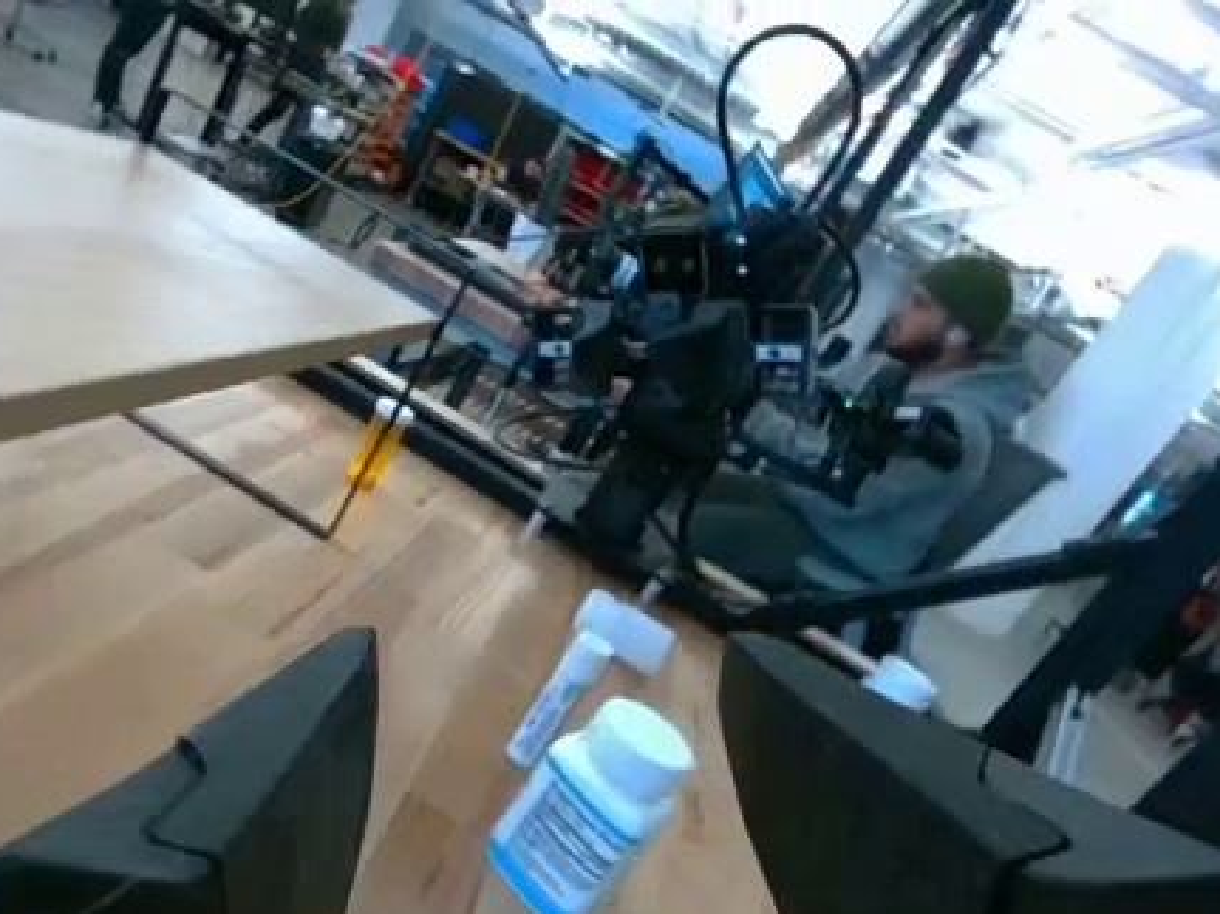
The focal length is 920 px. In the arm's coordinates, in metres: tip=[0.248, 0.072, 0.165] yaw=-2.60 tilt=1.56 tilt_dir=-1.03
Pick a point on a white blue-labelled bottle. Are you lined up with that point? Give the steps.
White blue-labelled bottle: at (584, 810)
Where the gripper would land if it went straight down: below the image
Offset right in the image ≈ 0.102 m
Offset up in the image ≈ 0.187 m
Image right, in the arm's axes = (cos(yaw), sin(yaw)) = (cos(-2.60), sin(-2.60)) = (-0.857, -0.516)
Image up, in the arm's axes = (-sin(yaw), cos(yaw)) = (0.516, -0.857)
Move = offset right × image right + offset up × image up = 0.102 × (-0.857, -0.516) + 0.187 × (0.516, -0.857) = (0.009, -0.213) m
New position = tip + move = (0.248, 0.072) + (0.009, -0.213) = (0.257, -0.141) m
Length of the move = √(0.009² + (-0.213)²) = 0.213 m
Lined up (within 0.02 m)? 0.213 ≥ 0.02, so no
